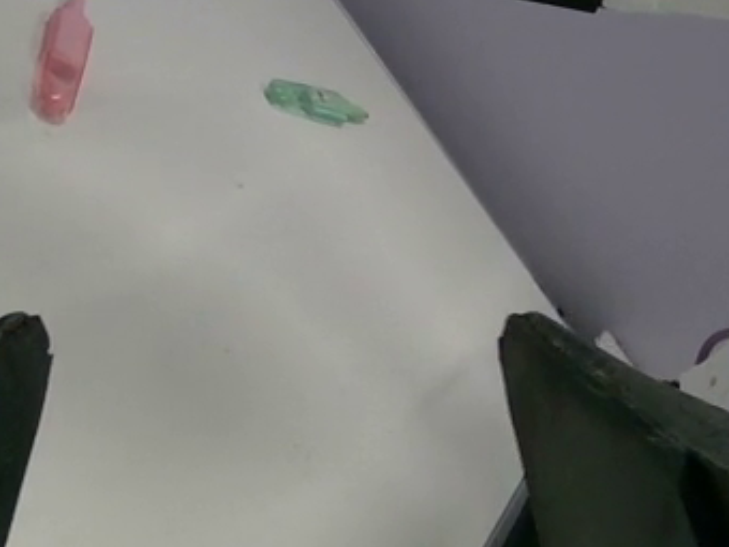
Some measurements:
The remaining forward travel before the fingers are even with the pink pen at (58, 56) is 30.3 cm.
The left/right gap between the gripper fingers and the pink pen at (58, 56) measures 13.4 cm left.
